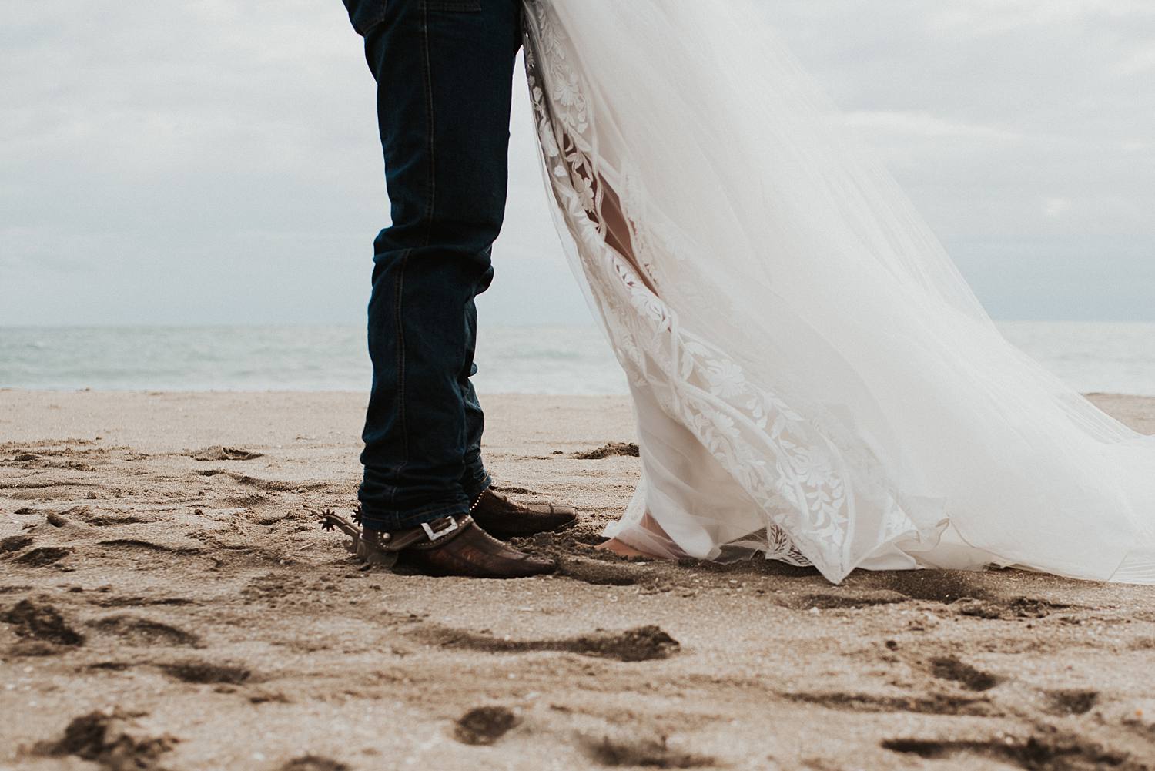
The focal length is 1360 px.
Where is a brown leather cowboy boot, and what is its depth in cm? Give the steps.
Pixel: (439, 548)
Edges: (321, 525), (557, 567)
Span in the image = √((557 - 321)² + (567 - 525)²) = 240 px
Physical span ≈ 35.0 cm
Distance = focal length × physical span / span in the image = 1360 × 35.0 / 240 = 198.3 cm
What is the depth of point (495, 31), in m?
1.962
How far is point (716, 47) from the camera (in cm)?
204.3
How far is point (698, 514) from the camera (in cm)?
210.8
